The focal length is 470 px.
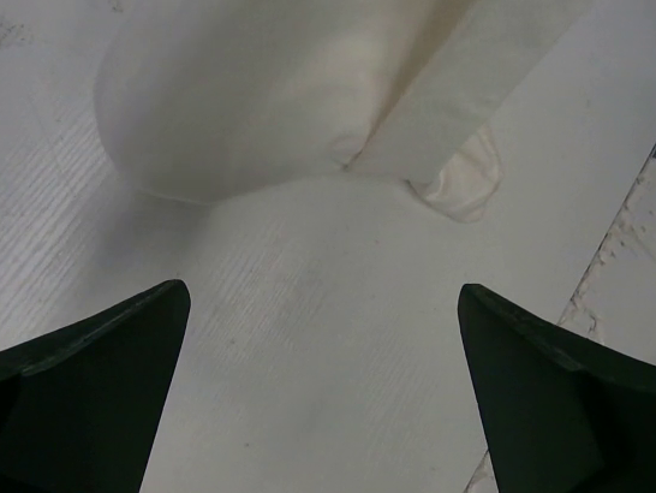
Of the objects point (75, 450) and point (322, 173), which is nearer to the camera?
point (75, 450)

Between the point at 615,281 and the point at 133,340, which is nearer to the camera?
the point at 133,340

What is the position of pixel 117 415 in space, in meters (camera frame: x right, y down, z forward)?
(-0.047, 0.038, 0.106)

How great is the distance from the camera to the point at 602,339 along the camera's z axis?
16.86 inches

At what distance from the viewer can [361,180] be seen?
32.1cm

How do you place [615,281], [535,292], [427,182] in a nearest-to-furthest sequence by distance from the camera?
[427,182]
[535,292]
[615,281]

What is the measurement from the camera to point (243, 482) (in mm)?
314

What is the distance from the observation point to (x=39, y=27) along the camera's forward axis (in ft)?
0.80

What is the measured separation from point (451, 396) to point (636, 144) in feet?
0.94

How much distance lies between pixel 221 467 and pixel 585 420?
28.4 cm

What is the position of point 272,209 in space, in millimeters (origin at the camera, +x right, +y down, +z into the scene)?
(-35, -23, 300)

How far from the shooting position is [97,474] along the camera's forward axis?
98mm

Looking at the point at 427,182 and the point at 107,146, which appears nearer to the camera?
the point at 107,146

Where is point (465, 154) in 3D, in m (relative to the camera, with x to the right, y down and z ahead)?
(0.099, -0.066, 0.334)

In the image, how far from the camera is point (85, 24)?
250 millimetres

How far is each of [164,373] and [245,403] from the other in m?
0.19

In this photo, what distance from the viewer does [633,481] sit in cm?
6.4

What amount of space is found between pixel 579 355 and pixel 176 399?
0.26 metres

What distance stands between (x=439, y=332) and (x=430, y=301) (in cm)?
2.7

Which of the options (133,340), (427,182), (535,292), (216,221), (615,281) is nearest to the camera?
(133,340)

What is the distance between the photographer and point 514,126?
365 mm

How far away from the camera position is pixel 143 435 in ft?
0.40

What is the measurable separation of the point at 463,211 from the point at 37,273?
28.0 centimetres
